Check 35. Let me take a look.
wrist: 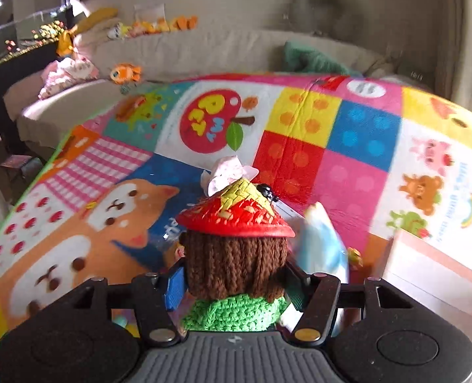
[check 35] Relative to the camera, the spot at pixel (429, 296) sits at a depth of 0.21 m.
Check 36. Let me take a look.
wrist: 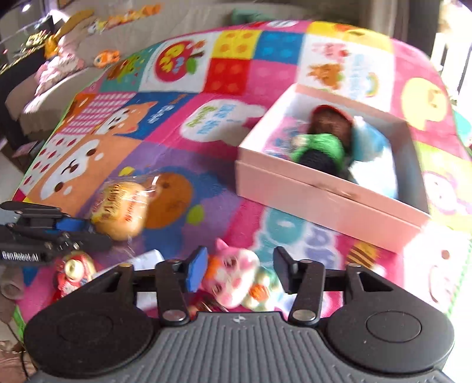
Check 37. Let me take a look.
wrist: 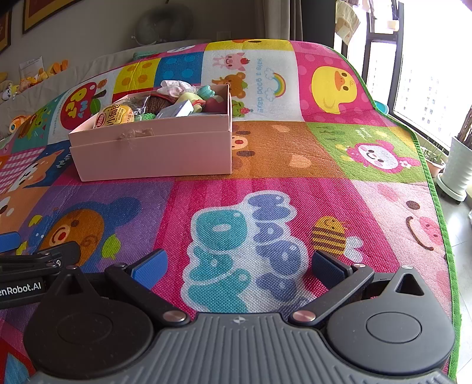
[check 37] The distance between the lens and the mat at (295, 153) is 0.29 m.
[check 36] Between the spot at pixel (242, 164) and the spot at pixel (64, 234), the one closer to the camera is the spot at pixel (64, 234).
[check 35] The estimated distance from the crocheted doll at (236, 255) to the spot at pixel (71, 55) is 2.23 m.
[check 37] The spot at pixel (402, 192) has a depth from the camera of 0.22 m.
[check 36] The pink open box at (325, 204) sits 0.20 m from the camera.
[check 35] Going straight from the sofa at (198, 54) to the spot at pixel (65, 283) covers 1.12 m.
